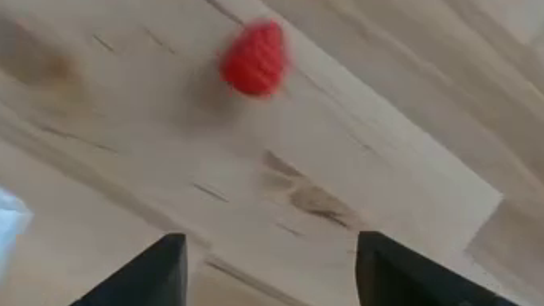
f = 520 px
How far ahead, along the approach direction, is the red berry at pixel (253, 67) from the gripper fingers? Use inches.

3.3 in

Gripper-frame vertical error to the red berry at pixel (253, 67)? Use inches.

1.0 in up

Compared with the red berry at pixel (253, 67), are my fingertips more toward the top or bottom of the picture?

bottom

